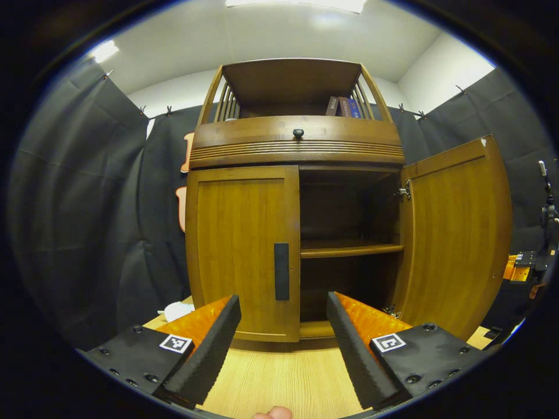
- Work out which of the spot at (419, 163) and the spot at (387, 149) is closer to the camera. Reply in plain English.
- The spot at (419, 163) is the nearer one.
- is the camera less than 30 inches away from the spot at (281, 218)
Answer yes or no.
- Yes
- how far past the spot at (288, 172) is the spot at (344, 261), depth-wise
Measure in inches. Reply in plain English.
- The gap is 11.9 inches.
